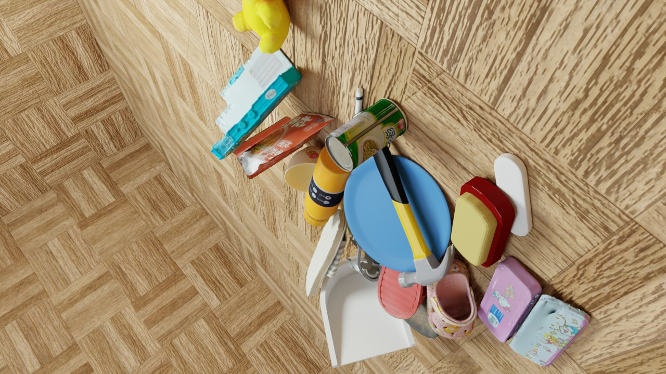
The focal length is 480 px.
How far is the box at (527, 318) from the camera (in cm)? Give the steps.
Opposite edges: (489, 284), (569, 346)
Physical span across the view ≈ 16.6 cm
Span in pixels = √((569 − 489)² + (346 − 284)²) = 101 px
Depth = focal length × physical span / span in pixels = 480 × 16.6 / 101 = 78.9 cm
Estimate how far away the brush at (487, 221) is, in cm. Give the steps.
Opposite edges: (484, 178), (484, 267)
Physical span across the view ≈ 13.4 cm
Span in pixels = 267 − 178 = 89 px
Depth = focal length × physical span / span in pixels = 480 × 13.4 / 89 = 72.3 cm
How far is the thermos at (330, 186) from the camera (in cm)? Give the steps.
Opposite edges: (328, 150), (305, 220)
Physical span across the view ≈ 15.5 cm
Span in pixels = √((328 − 305)² + (220 − 150)²) = 74 px
Depth = focal length × physical span / span in pixels = 480 × 15.5 / 74 = 100.5 cm
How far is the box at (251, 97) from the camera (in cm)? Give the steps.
Opposite edges: (293, 65), (211, 151)
Physical span across the view ≈ 24.3 cm
Span in pixels = √((293 − 211)² + (151 − 65)²) = 119 px
Depth = focal length × physical span / span in pixels = 480 × 24.3 / 119 = 98.0 cm
